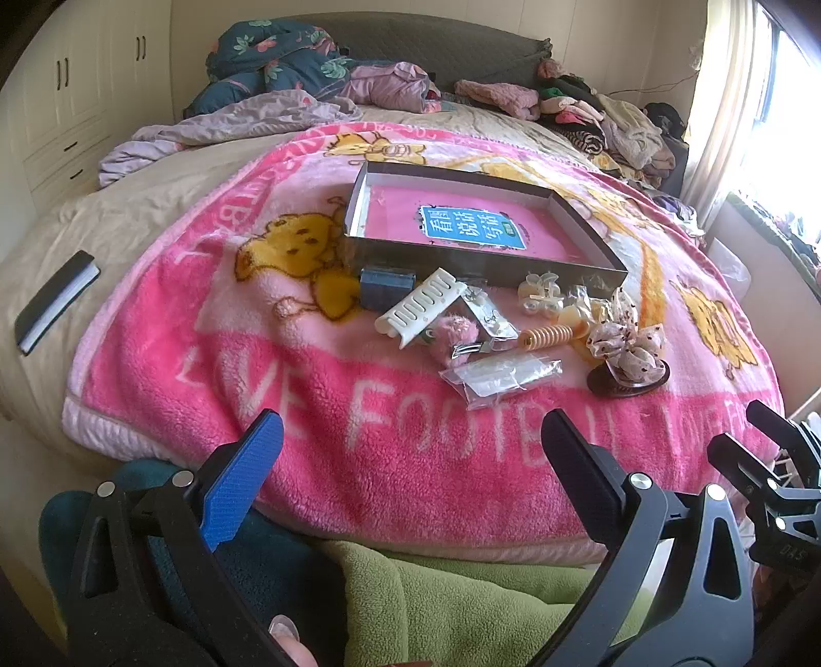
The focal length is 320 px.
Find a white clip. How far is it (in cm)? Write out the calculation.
Pixel: (406, 320)
Endpoints: (409, 294), (432, 320)
Size in pixels = √((432 − 409)² + (320 − 294)²) = 35 px
Real size ≈ 2.6 cm
Depth = focal length × real size / size in pixels = 320 × 2.6 / 35 = 23.8 cm
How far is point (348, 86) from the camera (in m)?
1.04
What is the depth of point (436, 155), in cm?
57.7
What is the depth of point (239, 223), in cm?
34.8
